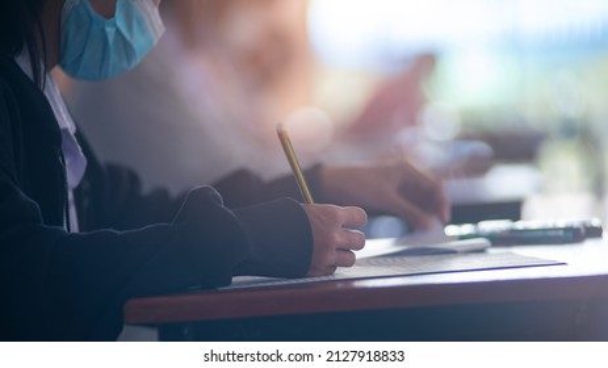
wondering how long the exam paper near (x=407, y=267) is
I make the exam paper near (x=407, y=267) about 270 millimetres.
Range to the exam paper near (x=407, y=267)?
Roughly 999 millimetres.
